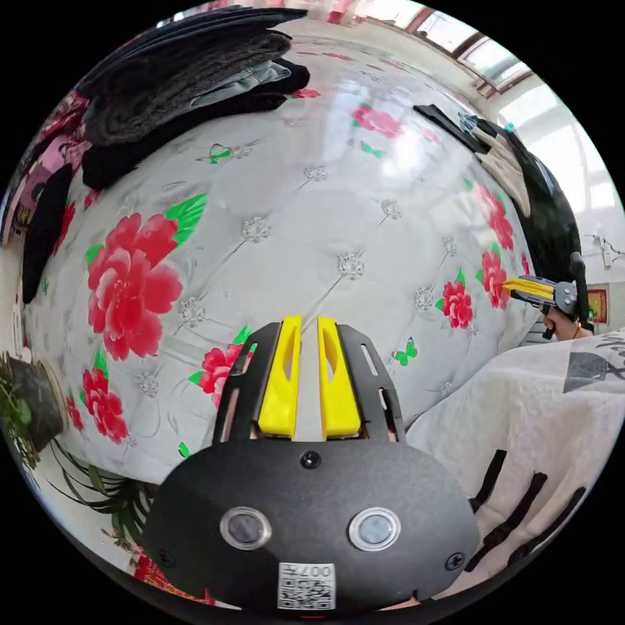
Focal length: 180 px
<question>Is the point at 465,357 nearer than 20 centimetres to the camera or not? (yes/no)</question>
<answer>No</answer>
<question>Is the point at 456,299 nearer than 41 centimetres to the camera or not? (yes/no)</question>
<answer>Yes</answer>
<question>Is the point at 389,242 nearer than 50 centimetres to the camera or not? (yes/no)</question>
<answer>Yes</answer>
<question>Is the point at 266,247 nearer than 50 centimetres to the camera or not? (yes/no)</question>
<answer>Yes</answer>
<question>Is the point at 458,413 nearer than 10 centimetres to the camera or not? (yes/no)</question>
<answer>No</answer>
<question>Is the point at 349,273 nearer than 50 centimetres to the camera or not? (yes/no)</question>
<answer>Yes</answer>
